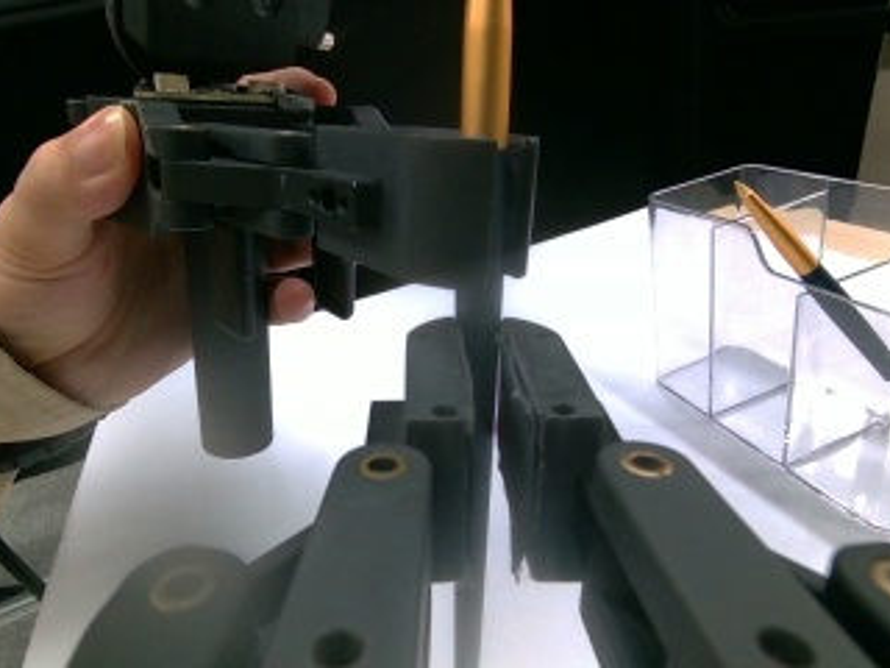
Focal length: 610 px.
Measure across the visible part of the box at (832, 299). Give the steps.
Physical size ≈ 12.7 cm
Edges: (832, 179), (832, 502)
Apparent size = 502 - 179 = 323 px
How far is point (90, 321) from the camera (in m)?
0.184
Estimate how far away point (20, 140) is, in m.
0.881
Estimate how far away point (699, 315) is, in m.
0.261
